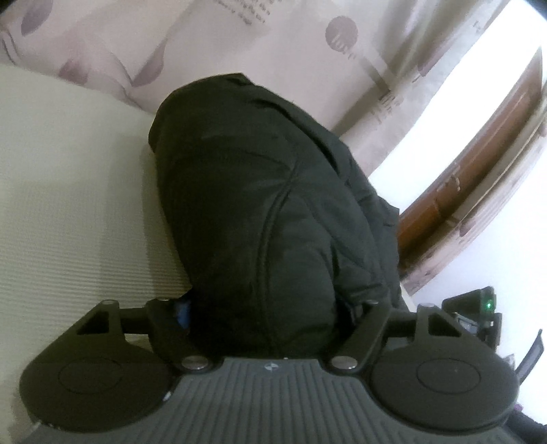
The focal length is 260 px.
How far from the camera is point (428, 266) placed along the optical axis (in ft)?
4.08

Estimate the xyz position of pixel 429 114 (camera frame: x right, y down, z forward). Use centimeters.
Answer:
(47.8, -34.1, 60.6)

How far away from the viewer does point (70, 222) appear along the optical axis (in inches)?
6.05

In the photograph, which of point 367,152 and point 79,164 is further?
point 367,152

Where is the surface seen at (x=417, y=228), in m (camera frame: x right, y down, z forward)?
(0.749, 0.002, 1.150)

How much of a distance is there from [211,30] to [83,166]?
275 mm

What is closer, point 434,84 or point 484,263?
point 434,84

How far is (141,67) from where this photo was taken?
0.33 meters

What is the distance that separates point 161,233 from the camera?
206 mm

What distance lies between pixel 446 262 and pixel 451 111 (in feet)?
3.03

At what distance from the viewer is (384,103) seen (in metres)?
0.48

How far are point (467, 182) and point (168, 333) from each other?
137.4 centimetres

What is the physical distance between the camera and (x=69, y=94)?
240mm

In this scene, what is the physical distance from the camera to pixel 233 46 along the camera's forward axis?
1.114 ft

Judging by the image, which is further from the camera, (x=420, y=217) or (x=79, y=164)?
(x=420, y=217)

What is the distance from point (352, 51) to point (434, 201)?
0.87m

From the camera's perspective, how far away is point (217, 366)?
5.9 centimetres
